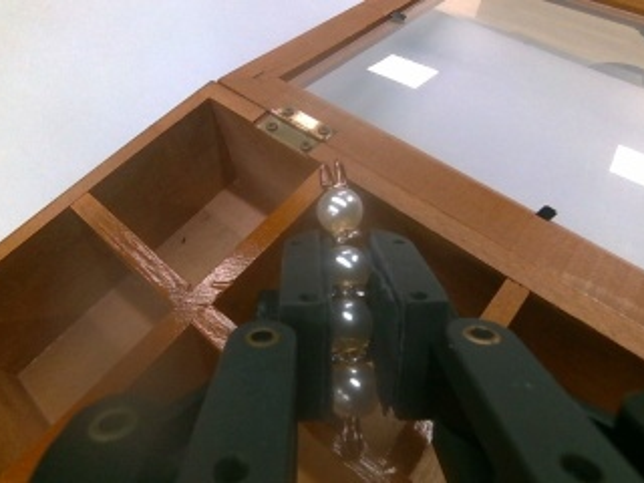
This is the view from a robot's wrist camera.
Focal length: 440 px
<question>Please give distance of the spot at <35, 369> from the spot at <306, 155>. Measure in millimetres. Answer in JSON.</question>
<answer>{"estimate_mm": 130}</answer>
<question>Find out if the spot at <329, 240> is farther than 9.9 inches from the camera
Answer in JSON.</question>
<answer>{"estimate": false}</answer>
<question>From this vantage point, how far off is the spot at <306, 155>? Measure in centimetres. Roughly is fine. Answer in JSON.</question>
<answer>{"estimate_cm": 14}</answer>
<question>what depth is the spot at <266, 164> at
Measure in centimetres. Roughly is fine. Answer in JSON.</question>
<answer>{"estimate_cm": 17}</answer>
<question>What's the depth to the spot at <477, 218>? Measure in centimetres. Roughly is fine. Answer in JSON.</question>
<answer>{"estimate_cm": 13}</answer>
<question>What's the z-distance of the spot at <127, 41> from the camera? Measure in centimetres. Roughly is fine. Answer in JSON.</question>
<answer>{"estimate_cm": 27}</answer>
